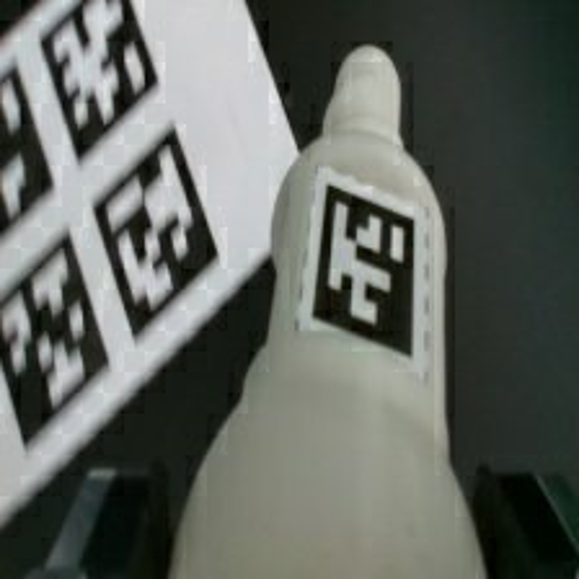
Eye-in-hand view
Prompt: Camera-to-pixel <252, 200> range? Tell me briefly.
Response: Looking through the camera, pixel <252, 200> is about 20.6 cm away.

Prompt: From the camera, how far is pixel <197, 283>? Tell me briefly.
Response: In camera coordinates, pixel <197, 283> has a depth of 20.3 cm.

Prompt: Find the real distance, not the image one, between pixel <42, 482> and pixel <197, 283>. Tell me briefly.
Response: From pixel <42, 482> to pixel <197, 283> it is 9.2 cm.

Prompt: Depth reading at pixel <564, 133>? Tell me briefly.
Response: The depth of pixel <564, 133> is 20.3 cm.

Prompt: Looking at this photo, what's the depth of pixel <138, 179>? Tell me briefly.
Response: From where the picture was taken, pixel <138, 179> is about 20.9 cm away.

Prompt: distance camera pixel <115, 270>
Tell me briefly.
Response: The range from the camera to pixel <115, 270> is 20.5 cm.

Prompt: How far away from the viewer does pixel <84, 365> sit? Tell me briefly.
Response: The distance between the lens and pixel <84, 365> is 20.2 cm.

